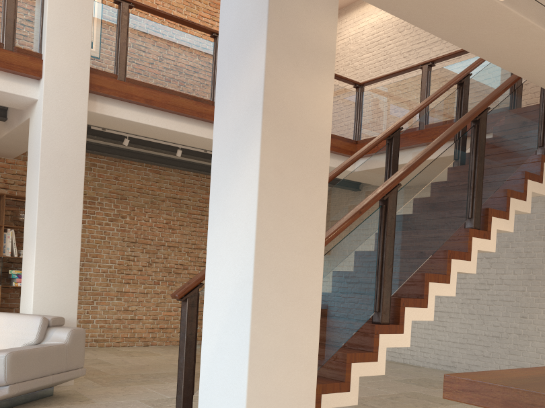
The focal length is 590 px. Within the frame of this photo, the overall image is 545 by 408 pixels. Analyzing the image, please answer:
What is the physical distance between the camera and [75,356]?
17.1 feet

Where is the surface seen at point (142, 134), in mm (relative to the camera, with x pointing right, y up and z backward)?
(-1554, 813, -7268)

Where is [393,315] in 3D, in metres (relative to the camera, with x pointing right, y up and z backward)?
(0.86, -0.79, -4.09)

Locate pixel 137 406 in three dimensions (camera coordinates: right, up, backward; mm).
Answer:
(-1196, -1785, -4991)

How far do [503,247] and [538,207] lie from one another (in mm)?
703

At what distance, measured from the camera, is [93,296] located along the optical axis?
913 centimetres

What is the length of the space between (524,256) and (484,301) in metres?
0.86

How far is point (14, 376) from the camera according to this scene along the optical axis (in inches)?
172

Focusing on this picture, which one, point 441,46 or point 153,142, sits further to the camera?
point 441,46

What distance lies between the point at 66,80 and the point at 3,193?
10.3 ft

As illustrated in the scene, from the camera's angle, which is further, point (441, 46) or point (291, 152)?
point (441, 46)

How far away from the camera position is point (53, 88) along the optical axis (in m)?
6.05

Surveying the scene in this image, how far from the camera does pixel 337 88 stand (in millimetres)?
8578

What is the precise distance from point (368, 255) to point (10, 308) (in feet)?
20.9

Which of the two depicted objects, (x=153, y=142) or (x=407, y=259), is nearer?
(x=407, y=259)

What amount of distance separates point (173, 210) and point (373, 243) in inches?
258

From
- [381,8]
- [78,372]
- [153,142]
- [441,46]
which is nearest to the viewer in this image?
[381,8]

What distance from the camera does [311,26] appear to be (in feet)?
10.2

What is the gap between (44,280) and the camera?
5.79 m

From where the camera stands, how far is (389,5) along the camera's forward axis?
373cm

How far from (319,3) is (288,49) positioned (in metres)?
0.34

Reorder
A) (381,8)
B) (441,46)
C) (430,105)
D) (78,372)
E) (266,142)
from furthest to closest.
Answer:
(441,46)
(430,105)
(78,372)
(381,8)
(266,142)

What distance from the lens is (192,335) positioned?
13.3 ft
